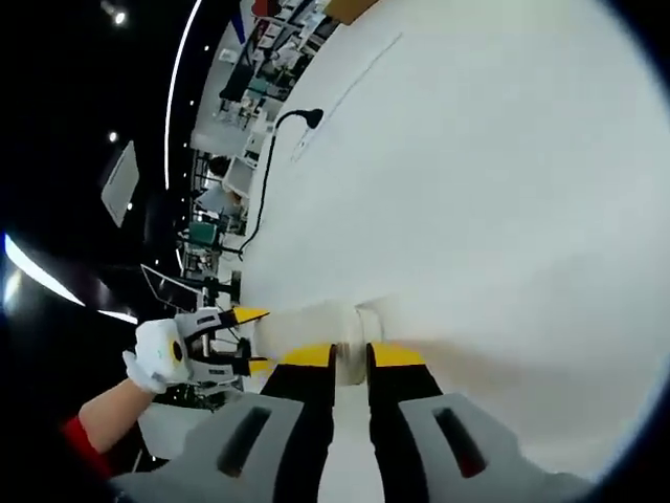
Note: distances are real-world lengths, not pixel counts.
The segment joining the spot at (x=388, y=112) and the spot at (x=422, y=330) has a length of 0.18 meters.
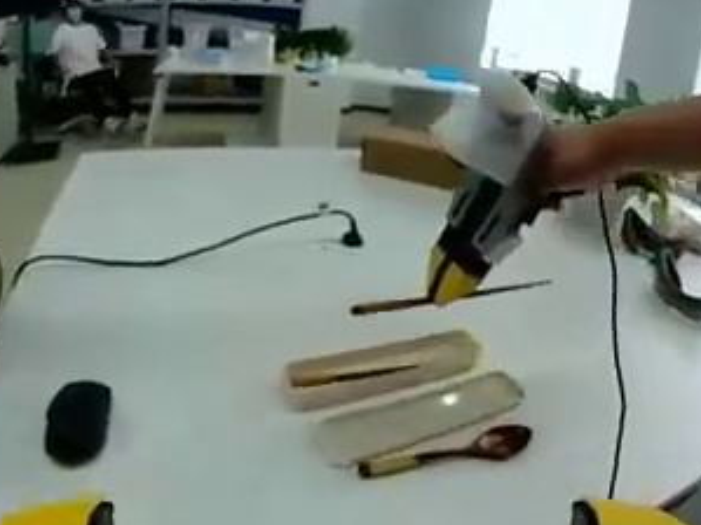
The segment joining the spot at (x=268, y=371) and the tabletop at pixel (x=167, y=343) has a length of 0.13 meters.
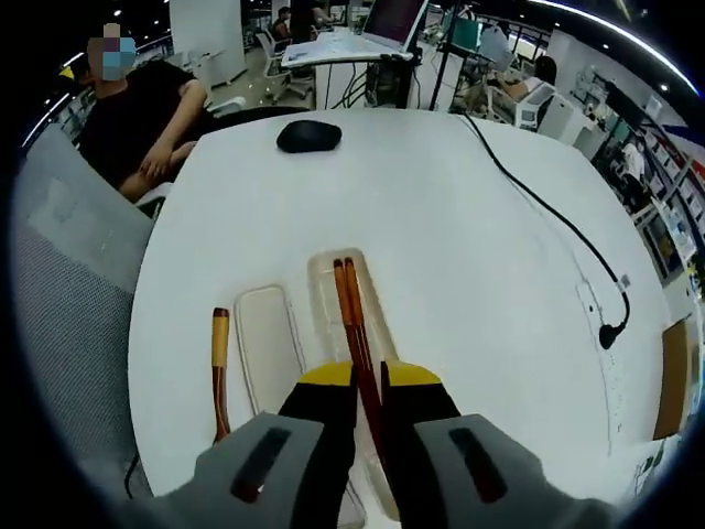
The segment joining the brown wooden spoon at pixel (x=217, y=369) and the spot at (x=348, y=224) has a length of 0.19 meters.
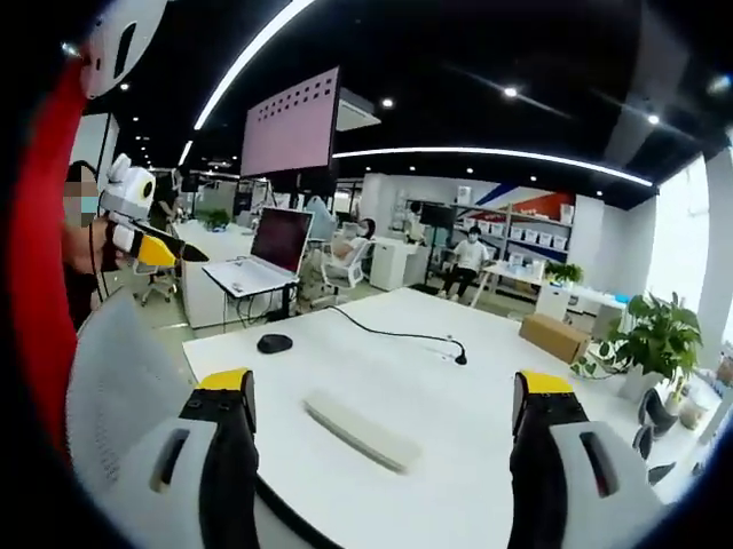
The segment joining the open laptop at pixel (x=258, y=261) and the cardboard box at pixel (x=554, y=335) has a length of 1.24 meters.
